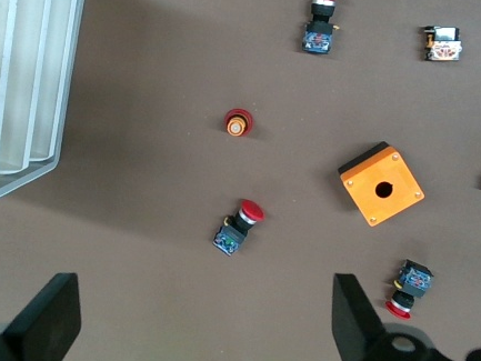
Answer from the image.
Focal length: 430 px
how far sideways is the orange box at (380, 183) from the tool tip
Just about 185 millimeters to the right.
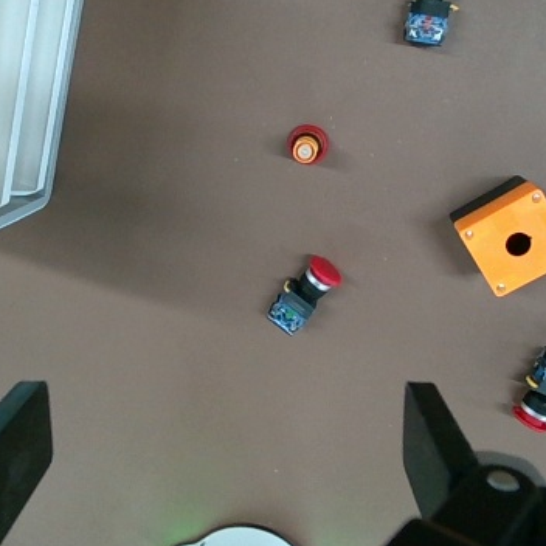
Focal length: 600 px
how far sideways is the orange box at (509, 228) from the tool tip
Just about 209 millimeters to the right.
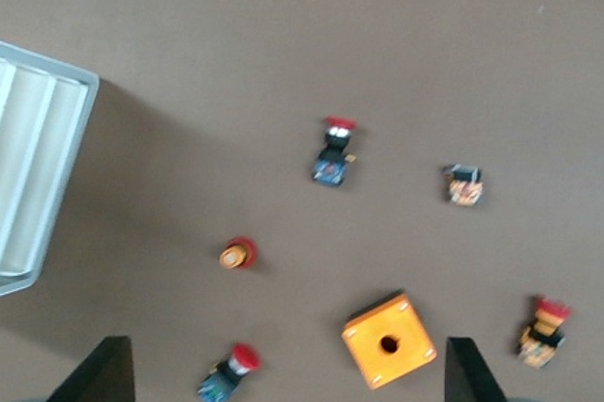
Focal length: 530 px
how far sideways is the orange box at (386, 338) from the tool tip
Just about 68 millimeters to the right.
